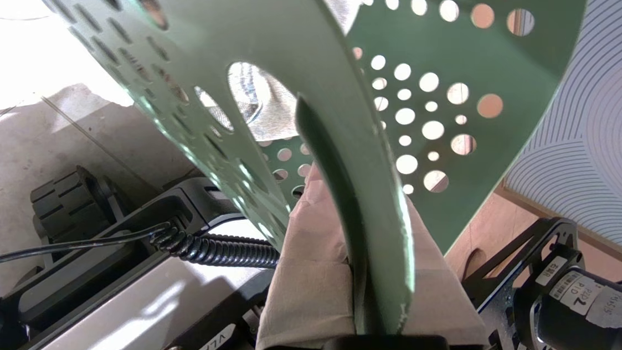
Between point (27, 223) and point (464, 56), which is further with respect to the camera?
point (27, 223)

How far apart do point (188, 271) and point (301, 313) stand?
0.285 meters

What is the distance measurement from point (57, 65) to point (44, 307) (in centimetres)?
29.2

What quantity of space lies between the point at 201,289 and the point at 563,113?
2.549ft

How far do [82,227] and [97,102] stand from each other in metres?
0.174

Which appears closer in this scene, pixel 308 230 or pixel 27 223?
pixel 308 230

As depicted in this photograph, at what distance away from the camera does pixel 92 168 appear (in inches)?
20.35

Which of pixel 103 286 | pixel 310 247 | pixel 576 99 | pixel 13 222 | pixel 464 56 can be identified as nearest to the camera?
pixel 310 247

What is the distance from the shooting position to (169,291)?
33.6 cm

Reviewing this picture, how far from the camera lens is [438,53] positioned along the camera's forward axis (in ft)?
0.806

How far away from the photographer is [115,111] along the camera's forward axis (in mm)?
503

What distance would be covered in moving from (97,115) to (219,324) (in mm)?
322

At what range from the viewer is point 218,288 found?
37.0 cm

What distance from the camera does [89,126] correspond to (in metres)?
0.487

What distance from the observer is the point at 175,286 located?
13.25 inches

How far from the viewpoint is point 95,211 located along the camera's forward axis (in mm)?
424

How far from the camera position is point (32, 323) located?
1.010ft

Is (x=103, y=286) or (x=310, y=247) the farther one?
(x=103, y=286)

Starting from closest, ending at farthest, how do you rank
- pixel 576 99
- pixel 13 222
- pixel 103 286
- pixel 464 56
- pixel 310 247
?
pixel 310 247
pixel 464 56
pixel 103 286
pixel 13 222
pixel 576 99

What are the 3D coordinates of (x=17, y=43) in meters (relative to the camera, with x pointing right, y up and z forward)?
(-0.332, 0.149, 0.412)

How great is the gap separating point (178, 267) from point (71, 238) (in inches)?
6.55

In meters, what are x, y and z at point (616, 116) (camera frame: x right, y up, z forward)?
(0.580, 0.111, 0.667)

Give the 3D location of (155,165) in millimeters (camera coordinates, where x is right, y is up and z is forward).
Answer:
(-243, 14, 567)
